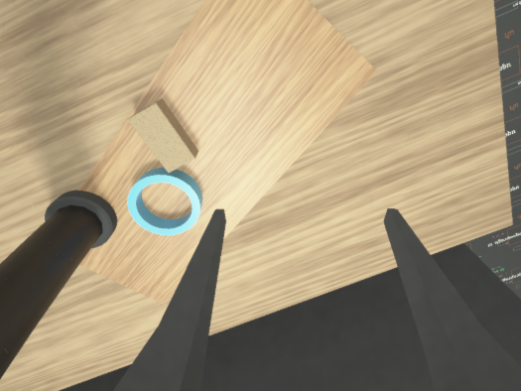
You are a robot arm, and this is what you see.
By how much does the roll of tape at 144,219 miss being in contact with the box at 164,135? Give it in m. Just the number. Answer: 0.006
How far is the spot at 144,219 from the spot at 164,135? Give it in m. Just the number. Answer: 0.135
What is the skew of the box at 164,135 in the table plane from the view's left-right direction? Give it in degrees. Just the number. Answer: 61
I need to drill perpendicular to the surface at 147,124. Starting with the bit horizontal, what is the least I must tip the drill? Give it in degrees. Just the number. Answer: 90
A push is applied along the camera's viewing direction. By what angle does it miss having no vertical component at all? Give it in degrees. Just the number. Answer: 60
